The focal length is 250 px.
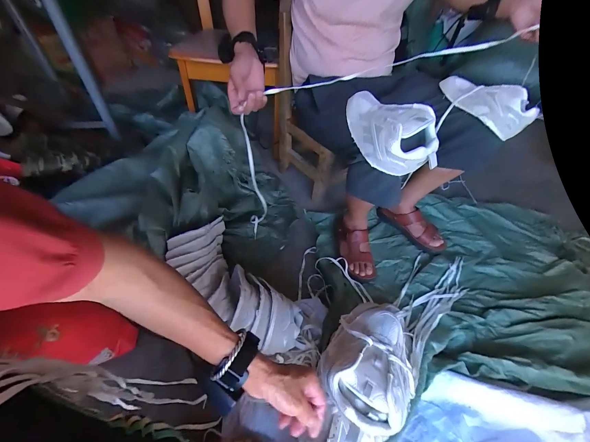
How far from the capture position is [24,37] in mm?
1136

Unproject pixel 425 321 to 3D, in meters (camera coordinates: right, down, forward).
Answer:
(0.377, 0.290, 0.729)

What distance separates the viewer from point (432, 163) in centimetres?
51.0

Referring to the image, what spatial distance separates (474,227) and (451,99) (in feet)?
2.036

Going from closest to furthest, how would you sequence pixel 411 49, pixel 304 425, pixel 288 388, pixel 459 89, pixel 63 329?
pixel 288 388
pixel 304 425
pixel 63 329
pixel 459 89
pixel 411 49

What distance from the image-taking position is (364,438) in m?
0.466

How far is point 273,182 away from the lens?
1272mm

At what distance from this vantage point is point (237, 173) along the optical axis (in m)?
1.154

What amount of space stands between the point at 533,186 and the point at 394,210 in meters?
0.927

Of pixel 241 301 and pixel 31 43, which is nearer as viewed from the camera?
pixel 241 301

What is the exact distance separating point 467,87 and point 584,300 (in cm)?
77.8

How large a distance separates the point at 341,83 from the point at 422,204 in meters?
0.726

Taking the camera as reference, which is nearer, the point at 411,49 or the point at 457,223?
the point at 411,49

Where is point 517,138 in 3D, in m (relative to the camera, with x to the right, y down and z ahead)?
(1.126, -0.419, 1.281)

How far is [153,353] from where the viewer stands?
660mm

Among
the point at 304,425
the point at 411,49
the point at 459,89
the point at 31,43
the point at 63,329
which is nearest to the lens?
the point at 304,425

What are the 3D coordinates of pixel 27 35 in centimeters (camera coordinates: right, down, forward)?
(-117.4, -81.7, 111.2)

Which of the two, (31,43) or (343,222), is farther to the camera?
(31,43)

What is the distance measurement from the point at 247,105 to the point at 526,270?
114.6 centimetres

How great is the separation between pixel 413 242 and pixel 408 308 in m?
0.324

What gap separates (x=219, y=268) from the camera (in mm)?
757

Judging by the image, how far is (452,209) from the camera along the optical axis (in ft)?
3.862

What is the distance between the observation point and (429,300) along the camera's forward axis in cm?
78.9
